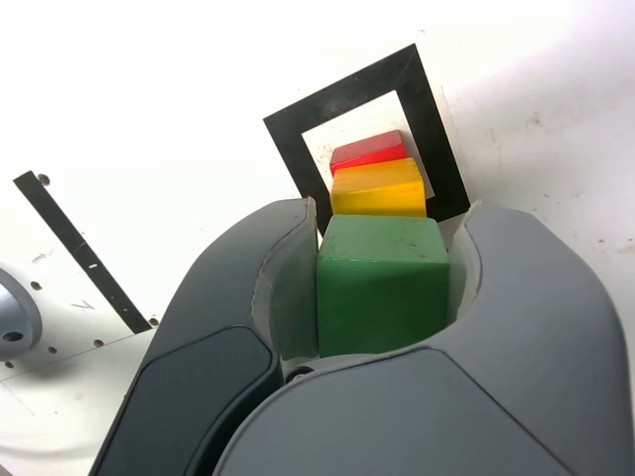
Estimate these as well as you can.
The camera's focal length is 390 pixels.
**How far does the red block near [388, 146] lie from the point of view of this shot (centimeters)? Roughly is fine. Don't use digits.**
Twenty centimetres.

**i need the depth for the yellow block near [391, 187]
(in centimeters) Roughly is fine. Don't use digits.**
Seventeen centimetres.

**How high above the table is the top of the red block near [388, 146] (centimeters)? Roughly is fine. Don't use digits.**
Four centimetres.

